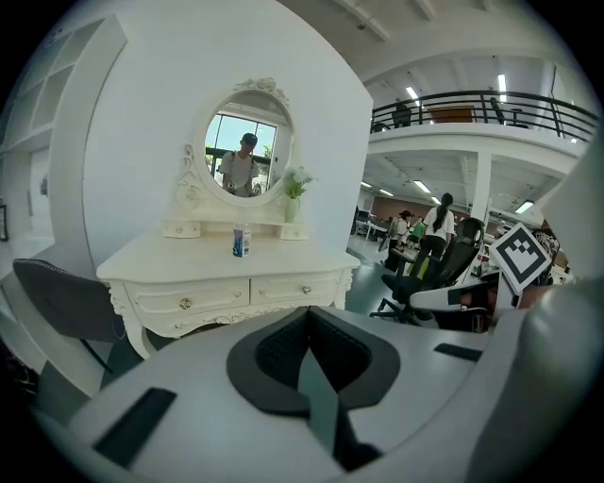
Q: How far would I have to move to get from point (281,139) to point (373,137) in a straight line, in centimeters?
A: 313.2
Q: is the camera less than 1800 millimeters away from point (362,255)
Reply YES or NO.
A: NO.
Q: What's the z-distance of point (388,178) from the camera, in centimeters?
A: 414.0
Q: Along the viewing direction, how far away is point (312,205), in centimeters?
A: 92.0
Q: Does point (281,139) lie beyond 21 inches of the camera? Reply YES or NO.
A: YES.
